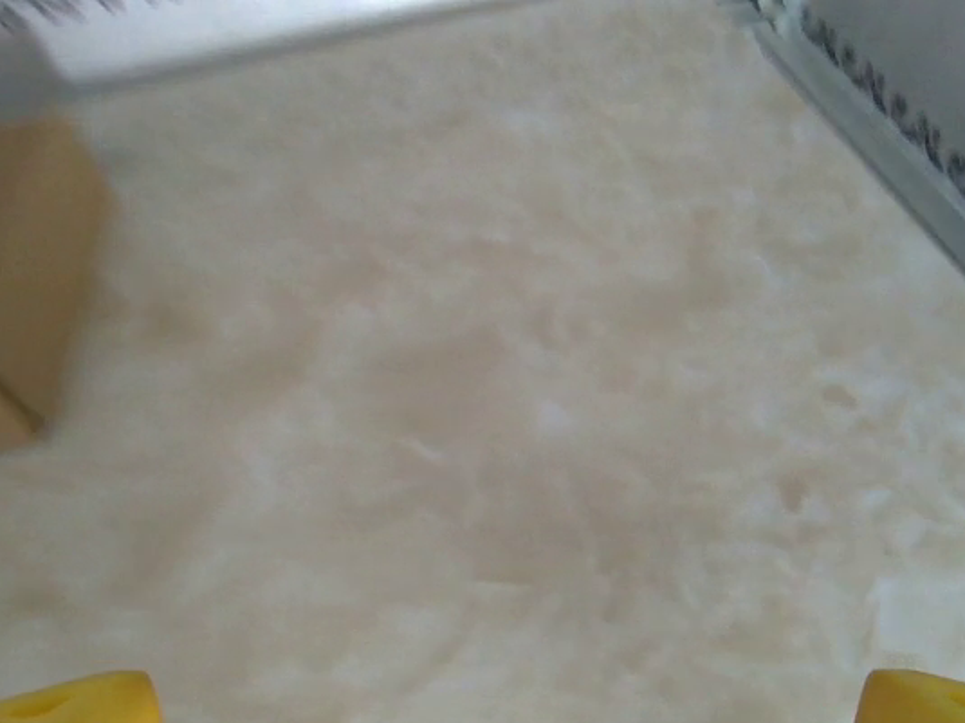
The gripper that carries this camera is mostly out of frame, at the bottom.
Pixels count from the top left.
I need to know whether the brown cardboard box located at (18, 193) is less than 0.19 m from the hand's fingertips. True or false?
false
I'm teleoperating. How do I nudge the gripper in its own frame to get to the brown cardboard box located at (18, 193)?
0.208 m to the left / 0.037 m up / 0.249 m forward
